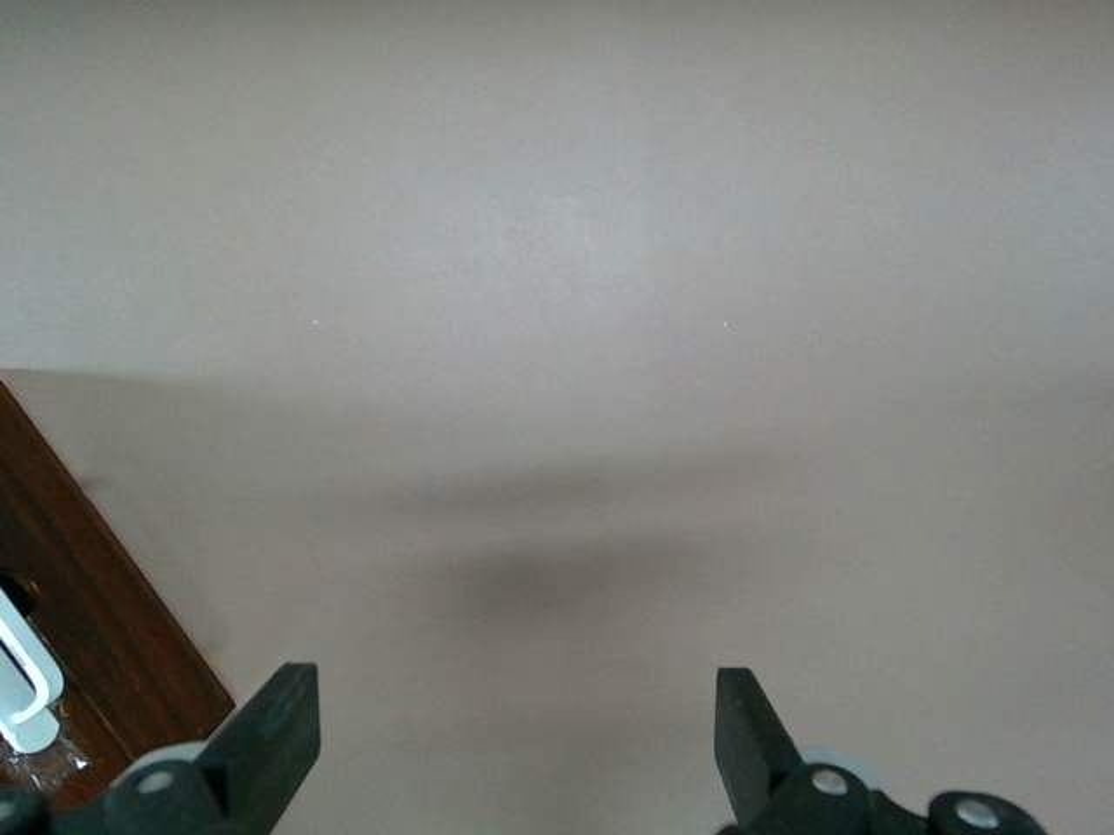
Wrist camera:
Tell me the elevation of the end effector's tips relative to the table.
40.8 cm
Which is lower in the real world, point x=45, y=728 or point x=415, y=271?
point x=415, y=271
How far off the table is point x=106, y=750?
13.2 cm
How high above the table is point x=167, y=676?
4.9 cm
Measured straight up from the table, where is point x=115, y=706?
10.5 cm
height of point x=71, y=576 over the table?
6.3 cm
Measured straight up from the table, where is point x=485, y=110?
0.0 cm
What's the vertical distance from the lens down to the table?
55.9 cm
